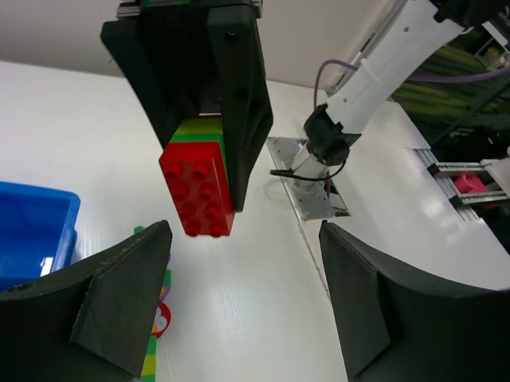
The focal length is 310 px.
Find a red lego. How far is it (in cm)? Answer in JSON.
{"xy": [192, 165], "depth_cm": 17.4}
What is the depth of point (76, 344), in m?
0.074
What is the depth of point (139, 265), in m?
0.113
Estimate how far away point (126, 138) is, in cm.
52.0
